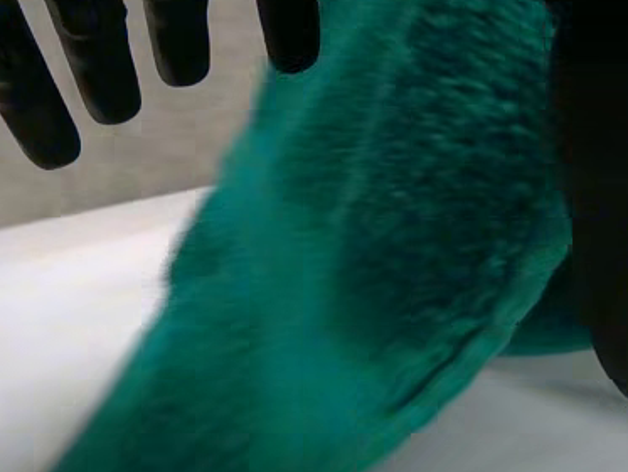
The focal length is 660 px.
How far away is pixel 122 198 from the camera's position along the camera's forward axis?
0.661 meters

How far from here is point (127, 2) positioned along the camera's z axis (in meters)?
0.638

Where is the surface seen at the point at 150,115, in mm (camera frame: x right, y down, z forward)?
(-162, -118, 667)

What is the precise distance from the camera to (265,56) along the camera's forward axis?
725 millimetres

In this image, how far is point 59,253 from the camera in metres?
0.479

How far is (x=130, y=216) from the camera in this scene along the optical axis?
1.934 feet

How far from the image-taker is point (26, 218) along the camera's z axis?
0.613 meters

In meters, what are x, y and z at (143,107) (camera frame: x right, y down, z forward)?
(-0.167, -0.125, 0.662)

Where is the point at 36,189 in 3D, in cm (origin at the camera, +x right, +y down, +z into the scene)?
(-25.8, -4.2, 61.7)

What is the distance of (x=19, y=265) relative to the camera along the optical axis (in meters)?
0.461

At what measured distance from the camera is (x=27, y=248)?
51.0 cm

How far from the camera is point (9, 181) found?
603 millimetres
